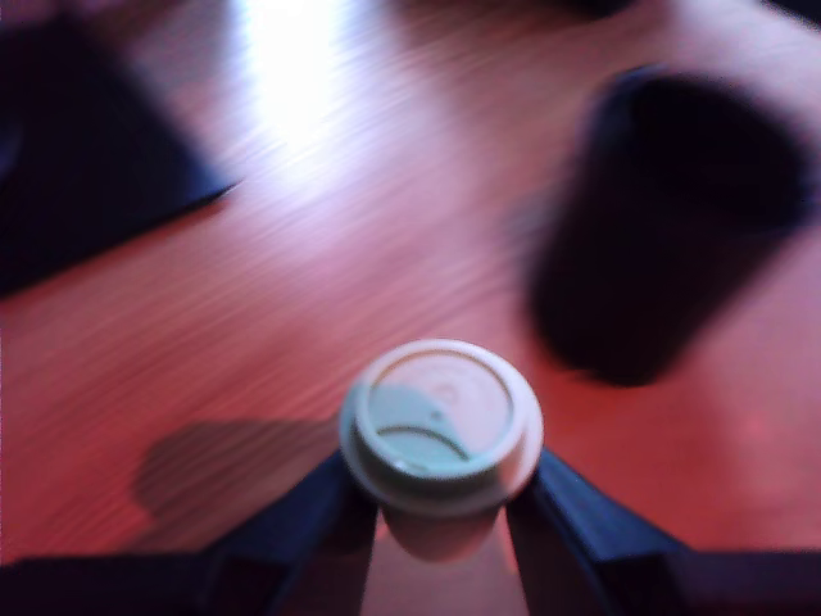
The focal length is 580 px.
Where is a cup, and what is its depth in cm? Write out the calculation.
Location: (443, 433)
Edge pixels: (356, 380), (511, 497)
Apparent size = sqrt((511 - 356)**2 + (497 - 380)**2) = 194 px
True size ~ 3.3 cm
Distance from the camera = focal length * true size / apparent size = 580 * 3.3 / 194 = 9.9 cm
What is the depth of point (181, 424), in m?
0.22
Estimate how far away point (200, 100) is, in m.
0.33
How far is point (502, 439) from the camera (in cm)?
9.4
